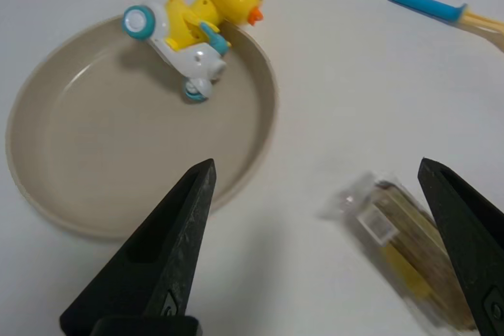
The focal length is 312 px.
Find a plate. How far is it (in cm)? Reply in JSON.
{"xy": [82, 158], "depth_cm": 27.0}
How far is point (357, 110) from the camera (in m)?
0.283
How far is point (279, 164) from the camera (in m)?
0.264
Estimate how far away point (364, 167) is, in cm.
26.1
